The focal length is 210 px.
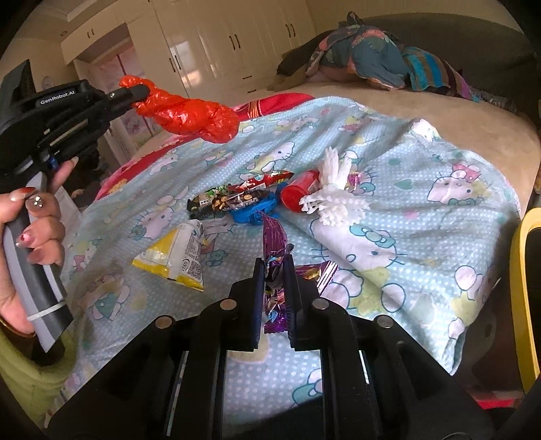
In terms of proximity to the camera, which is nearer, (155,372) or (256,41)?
(155,372)

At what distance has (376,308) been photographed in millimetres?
141

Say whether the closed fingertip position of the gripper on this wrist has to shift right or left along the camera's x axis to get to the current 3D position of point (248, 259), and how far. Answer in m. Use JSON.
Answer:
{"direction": "left", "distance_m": 0.025}

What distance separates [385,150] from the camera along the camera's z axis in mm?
289

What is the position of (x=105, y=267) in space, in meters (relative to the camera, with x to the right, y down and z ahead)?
(-0.291, 0.091, 0.273)

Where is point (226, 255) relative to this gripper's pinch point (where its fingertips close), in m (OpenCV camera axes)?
(-0.050, 0.007, 0.095)

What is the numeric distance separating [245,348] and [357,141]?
1.182 feet

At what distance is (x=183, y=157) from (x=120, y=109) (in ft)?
1.352

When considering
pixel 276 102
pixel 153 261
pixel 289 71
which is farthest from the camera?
pixel 289 71

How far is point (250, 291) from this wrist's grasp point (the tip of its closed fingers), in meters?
0.043

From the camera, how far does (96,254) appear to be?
0.306m

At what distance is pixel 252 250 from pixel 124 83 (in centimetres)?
21.8

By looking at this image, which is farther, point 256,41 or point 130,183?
point 256,41

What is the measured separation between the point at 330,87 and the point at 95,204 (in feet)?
4.115

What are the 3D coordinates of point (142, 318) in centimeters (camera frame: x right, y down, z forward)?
(-14.5, 11.6, 18.1)

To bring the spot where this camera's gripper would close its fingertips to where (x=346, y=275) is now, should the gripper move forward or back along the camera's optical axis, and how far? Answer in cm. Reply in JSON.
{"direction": "forward", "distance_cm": 4.3}

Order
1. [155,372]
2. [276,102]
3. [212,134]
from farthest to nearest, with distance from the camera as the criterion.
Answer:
[276,102], [212,134], [155,372]

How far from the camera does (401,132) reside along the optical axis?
298 millimetres

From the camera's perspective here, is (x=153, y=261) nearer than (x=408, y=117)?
Yes

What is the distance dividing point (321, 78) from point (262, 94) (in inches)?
18.26

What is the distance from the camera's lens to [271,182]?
1.040 feet

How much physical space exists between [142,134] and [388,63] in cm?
360.0

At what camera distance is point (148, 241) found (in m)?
0.292

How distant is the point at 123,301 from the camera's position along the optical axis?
0.205 metres

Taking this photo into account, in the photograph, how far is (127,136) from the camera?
2667 mm

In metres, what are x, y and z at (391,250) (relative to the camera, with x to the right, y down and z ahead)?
(0.113, 0.033, 0.170)

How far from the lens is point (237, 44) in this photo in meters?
1.976
